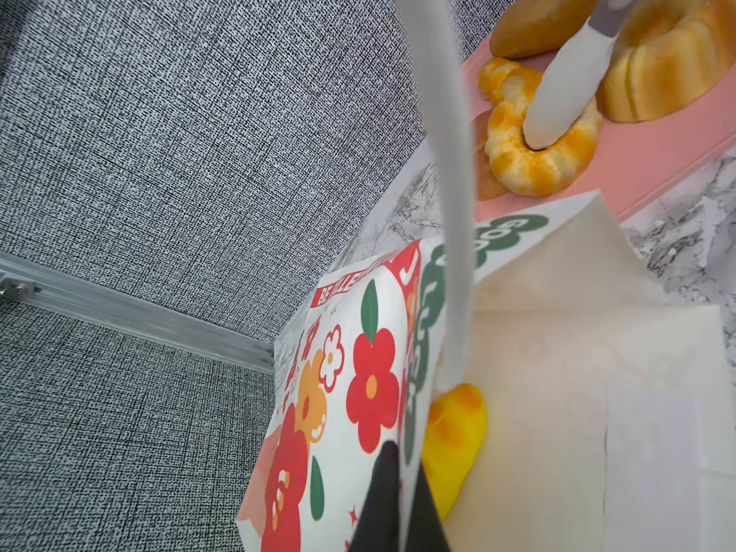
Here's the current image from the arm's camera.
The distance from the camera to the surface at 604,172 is 24.0cm.
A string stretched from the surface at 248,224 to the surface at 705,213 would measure 57.0cm.
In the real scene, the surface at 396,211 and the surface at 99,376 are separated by 48.6cm, point to point.
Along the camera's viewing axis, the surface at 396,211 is 47.8cm out.
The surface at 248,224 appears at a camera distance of 56.0cm.
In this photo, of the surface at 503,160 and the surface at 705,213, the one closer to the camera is the surface at 705,213.
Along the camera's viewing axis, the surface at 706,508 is 13.0cm out.
